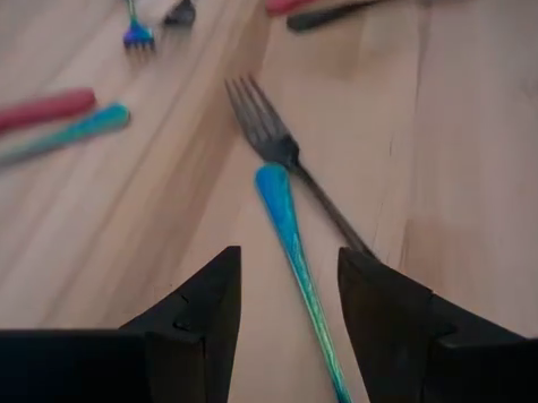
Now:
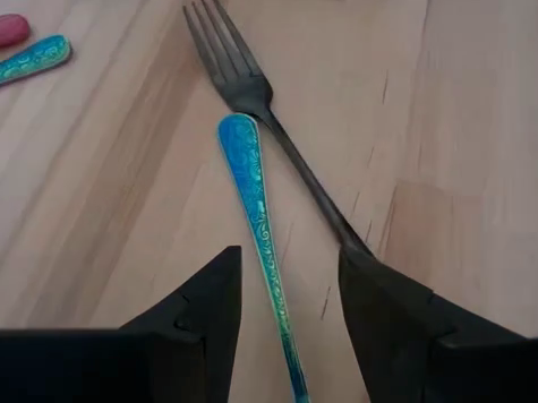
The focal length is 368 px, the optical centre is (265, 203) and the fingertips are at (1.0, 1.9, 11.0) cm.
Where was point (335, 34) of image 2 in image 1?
[348, 102]
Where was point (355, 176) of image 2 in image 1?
[372, 212]
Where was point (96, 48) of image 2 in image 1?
[149, 114]
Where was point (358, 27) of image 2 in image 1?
[365, 97]
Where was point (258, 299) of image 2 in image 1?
[298, 316]
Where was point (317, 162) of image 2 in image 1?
[342, 201]
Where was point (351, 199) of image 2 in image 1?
[371, 232]
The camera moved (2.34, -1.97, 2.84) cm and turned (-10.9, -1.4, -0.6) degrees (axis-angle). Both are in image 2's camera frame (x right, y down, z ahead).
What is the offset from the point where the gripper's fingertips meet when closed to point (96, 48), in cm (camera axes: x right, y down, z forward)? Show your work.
In image 1: (149, 114)
Lens distortion: small
Without the rotation = (149, 114) rotated by (10.9, 1.4, 0.6) degrees = (153, 35)
Disparity in x = 153 − 96 = 57 px
Pixels from centre = 153 − 265 = -112 px
Depth = (focal length × move right − pixels from centre × move ahead) ÷ disparity = (368 × 2.34 − (-112) × 2.84) ÷ 57 = (861.12 − (-318.08)) ÷ 57 = 1179.2 ÷ 57 = 20.7 cm
Right of the camera ≈ -9.6 cm
Down from the camera ≈ -8.9 cm
Offset = (right, down, depth) − fingertips = (-9.6, -8.9, 20.7) − (1.0, 1.9, 11.0) = (-10.6, -10.8, 9.7) cm
If I closed now, would that point be between the fingertips? no
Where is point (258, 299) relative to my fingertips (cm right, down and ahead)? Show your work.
In image 1: (298, 316)
Lens distortion: small
Without the rotation = (298, 316) rotated by (10.9, 1.4, 0.6) degrees = (305, 243)
Disparity in y = 243 − 299 = -56 px
Pixels from centre = 243 − 203 = 40 px
Depth = (focal length × move down − pixels from centre × move ahead) ÷ disparity = (368 × (-1.97) − 40 × 2.84) ÷ (-56) = (-724.96 − 113.6) ÷ (-56) = -838.56 ÷ (-56) = 15.0 cm
Right of the camera = (x − centre x) × depth ÷ focal length = (258 − 265) × 15.0 ÷ 368 = -0.3 cm
Down from the camera = (y − centre y) × depth ÷ focal length = (299 − 203) × 15.0 ÷ 368 = 3.9 cm
Offset = (right, down, depth) − fingertips = (-0.3, 3.9, 15.0) − (1.0, 1.9, 11.0) = (-1.3, 2.0, 4.0) cm
If I closed now, would that point be between the fingertips? no
